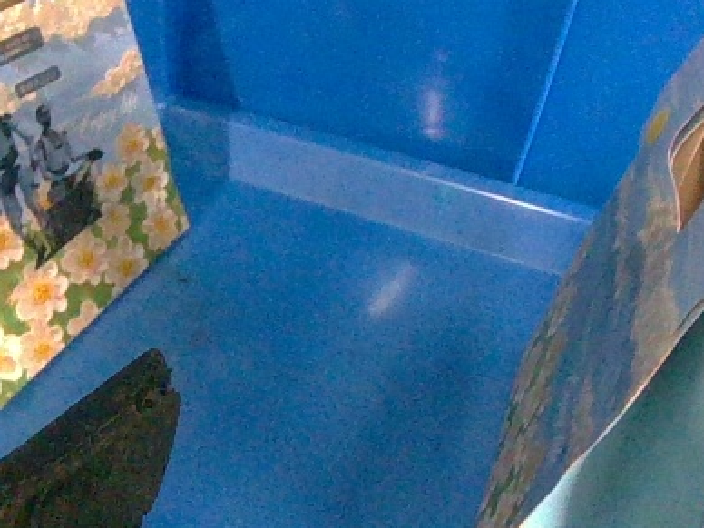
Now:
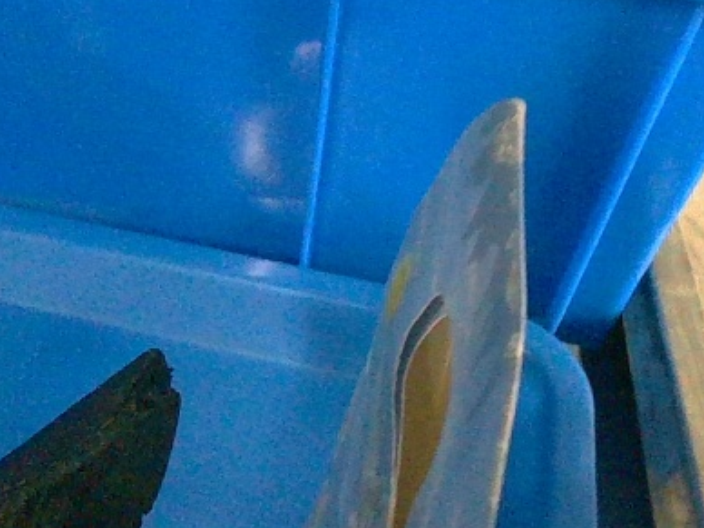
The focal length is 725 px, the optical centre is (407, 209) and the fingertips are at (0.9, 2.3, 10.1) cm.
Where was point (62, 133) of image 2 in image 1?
[348, 68]
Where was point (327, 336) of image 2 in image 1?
[530, 237]
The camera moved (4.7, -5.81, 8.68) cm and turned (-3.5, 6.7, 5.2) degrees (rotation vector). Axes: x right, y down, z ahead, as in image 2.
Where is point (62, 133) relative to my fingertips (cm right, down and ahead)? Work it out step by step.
In image 1: (348, 68)
Lens distortion: small
Corrected for the turn = (348, 68) rotated by (3.5, -6.7, -5.2) degrees = (245, 29)
Disparity in x = 245 − 62 = 183 px
Pixels from centre = 245 − 407 = -162 px
Depth = (focal length × move right − pixels from centre × move ahead) ÷ disparity = (725 × 4.7 − (-162) × 8.68) ÷ 183 = (3407.5 − (-1406.16)) ÷ 183 = 4813.66 ÷ 183 = 26.3 cm
Right of the camera = (x − centre x) × depth ÷ focal length = (62 − 407) × 26.3 ÷ 725 = -12.5 cm
Down from the camera = (y − centre y) × depth ÷ focal length = (133 − 209) × 26.3 ÷ 725 = -2.8 cm
From the fingertips = (right, down, depth) − fingertips = (-12.5, -2.8, 26.3) − (0.9, 2.3, 10.1) = (-13.4, -5.1, 16.2) cm
Between the fingers? no
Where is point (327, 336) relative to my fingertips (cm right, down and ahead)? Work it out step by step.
In image 1: (530, 237)
Lens distortion: small
Corrected for the turn = (530, 237) rotated by (3.5, -6.7, -5.2) degrees = (444, 185)
Disparity in y = 185 − 336 = -151 px
Pixels from centre = 185 − 209 = -24 px
Depth = (focal length × move down − pixels from centre × move ahead) ÷ disparity = (725 × (-5.81) − (-24) × 8.68) ÷ (-151) = (-4212.25 − (-208.32)) ÷ (-151) = -4003.93 ÷ (-151) = 26.5 cm
Right of the camera = (x − centre x) × depth ÷ focal length = (327 − 407) × 26.5 ÷ 725 = -2.9 cm
Down from the camera = (y − centre y) × depth ÷ focal length = (336 − 209) × 26.5 ÷ 725 = 4.6 cm
From the fingertips = (right, down, depth) − fingertips = (-2.9, 4.6, 26.5) − (0.9, 2.3, 10.1) = (-3.8, 2.3, 16.4) cm
Between the fingers? no
